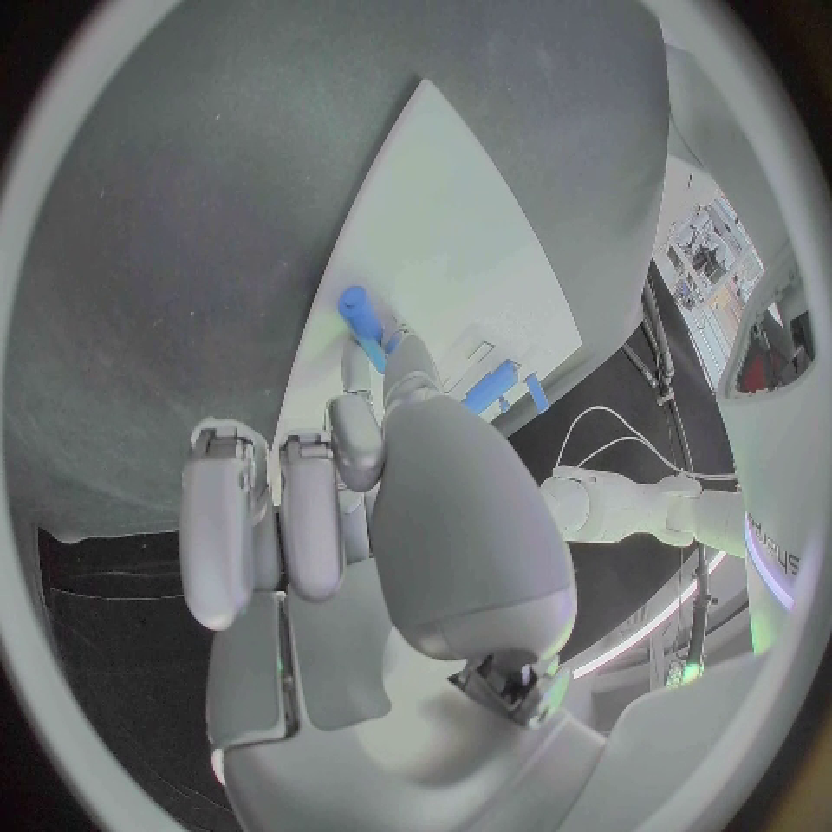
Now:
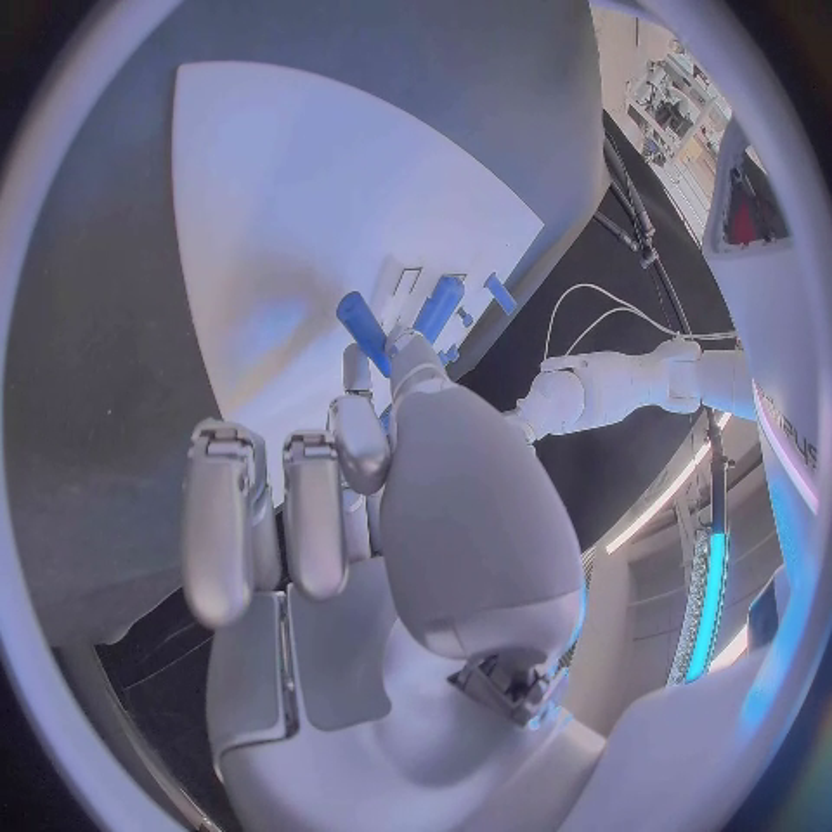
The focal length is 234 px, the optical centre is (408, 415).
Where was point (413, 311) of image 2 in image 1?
[474, 377]
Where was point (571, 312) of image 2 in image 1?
[587, 430]
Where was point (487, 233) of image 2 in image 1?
[542, 335]
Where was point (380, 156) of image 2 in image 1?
[501, 246]
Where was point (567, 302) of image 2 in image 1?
[585, 420]
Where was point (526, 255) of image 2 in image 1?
[562, 365]
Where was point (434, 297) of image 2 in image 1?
[494, 374]
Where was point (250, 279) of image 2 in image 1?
[381, 285]
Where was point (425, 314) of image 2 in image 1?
[482, 385]
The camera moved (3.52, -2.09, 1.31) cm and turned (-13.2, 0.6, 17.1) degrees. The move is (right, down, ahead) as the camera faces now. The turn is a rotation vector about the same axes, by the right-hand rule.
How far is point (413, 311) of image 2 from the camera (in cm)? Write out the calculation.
Match in image 1: (474, 377)
Lens distortion: too large to triangulate
Depth ≈ 17.5 cm
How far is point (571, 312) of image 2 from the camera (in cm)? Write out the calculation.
Match in image 1: (587, 430)
Lens distortion: too large to triangulate
Depth ≈ 58.7 cm
